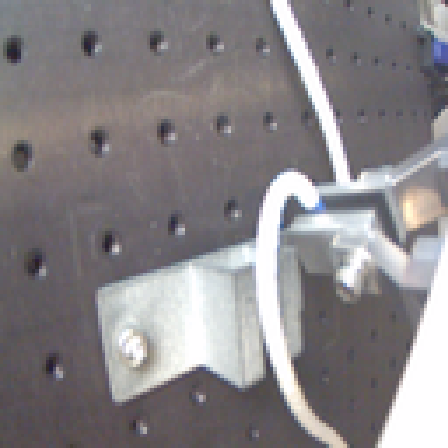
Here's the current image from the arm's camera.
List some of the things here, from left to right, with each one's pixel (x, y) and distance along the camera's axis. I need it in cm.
1. metal screw: [134, 348]; 11.0 cm
2. silver metal bracket: [169, 323]; 12.2 cm
3. white cable: [288, 26]; 15.1 cm

